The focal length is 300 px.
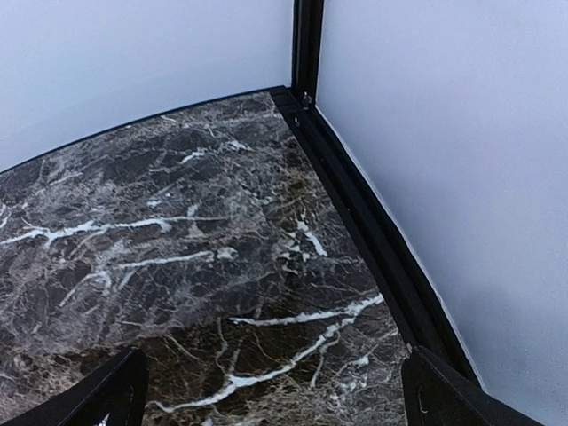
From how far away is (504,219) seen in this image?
0.165m

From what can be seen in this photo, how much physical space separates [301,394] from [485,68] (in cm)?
24.8

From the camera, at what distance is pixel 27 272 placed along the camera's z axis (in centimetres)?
22.9

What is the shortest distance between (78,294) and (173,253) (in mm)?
96

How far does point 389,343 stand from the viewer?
201 millimetres

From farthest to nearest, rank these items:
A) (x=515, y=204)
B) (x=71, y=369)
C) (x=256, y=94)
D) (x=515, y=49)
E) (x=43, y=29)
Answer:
(x=256, y=94), (x=43, y=29), (x=71, y=369), (x=515, y=204), (x=515, y=49)

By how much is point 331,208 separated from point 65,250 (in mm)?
258

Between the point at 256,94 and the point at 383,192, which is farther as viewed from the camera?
the point at 256,94

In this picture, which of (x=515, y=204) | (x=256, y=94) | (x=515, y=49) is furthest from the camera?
(x=256, y=94)

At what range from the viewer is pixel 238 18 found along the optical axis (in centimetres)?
32.3

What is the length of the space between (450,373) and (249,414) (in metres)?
0.153

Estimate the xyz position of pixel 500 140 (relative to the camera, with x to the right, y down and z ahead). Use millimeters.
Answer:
(145, -47, 155)

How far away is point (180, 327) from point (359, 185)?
0.218 metres

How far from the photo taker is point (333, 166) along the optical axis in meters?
0.321

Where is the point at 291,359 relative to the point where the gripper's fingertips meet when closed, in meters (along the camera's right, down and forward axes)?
(0.011, 0.050, 0.103)

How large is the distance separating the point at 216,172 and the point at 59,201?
0.185 metres

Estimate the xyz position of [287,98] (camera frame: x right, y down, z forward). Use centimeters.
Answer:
(1.6, -15.4, 38.9)

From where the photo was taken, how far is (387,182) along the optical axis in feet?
0.982

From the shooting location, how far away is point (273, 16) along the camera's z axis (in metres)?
0.336

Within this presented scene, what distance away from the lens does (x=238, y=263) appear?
0.791 feet

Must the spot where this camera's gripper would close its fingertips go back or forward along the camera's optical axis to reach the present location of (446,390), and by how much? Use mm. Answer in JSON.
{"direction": "back", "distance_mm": 29}

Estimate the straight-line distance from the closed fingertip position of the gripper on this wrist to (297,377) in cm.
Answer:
11.4

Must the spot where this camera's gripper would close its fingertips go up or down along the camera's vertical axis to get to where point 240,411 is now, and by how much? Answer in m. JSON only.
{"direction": "down", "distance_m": 0.081}

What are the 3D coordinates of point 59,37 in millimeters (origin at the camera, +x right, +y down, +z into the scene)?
(-251, -206, 252)

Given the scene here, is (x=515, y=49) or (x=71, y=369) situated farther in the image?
(x=71, y=369)

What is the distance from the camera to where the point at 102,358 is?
190mm
